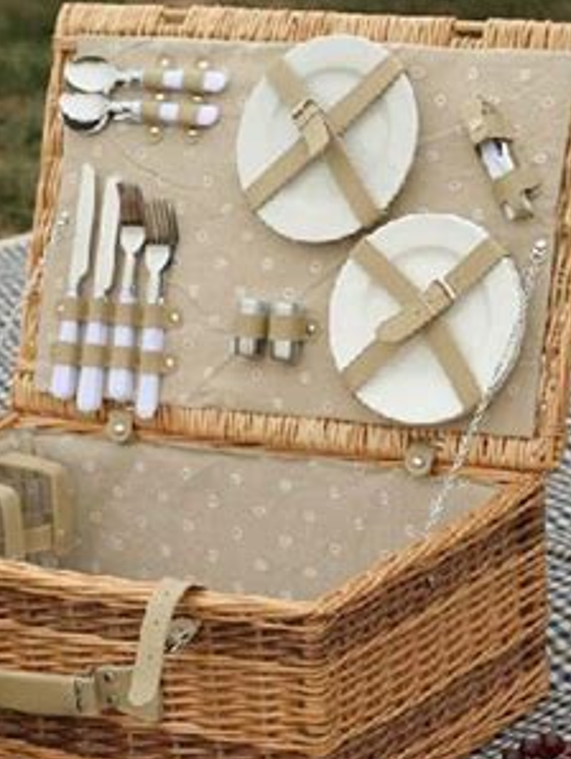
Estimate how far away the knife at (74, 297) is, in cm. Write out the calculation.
Opposite edges: (89, 165), (60, 401)
True size across the line of sight ≈ 26.0 cm
Apparent size = sqrt((89 - 60)^2 + (401 - 165)^2) = 238 px
Focal length ≈ 2490 px
Distance from the camera = focal length * true size / apparent size = 2490 * 26.0 / 238 = 272.0 cm
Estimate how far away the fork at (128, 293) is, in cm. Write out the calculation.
Opposite edges: (136, 185), (118, 404)
True size across the line of sight ≈ 23.9 cm
Apparent size = sqrt((136 - 118)^2 + (404 - 185)^2) = 220 px
Distance from the camera = focal length * true size / apparent size = 2490 * 23.9 / 220 = 270.5 cm
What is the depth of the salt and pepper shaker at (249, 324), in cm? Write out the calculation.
Opposite edges: (253, 297), (248, 359)
True size across the line of sight ≈ 6.6 cm
Apparent size = sqrt((253 - 248)^2 + (359 - 297)^2) = 62 px
Distance from the camera = focal length * true size / apparent size = 2490 * 6.6 / 62 = 265.1 cm
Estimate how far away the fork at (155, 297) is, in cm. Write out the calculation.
Opposite edges: (162, 199), (150, 420)
True size across the line of sight ≈ 24.0 cm
Apparent size = sqrt((162 - 150)^2 + (420 - 199)^2) = 221 px
Distance from the camera = focal length * true size / apparent size = 2490 * 24.0 / 221 = 270.4 cm
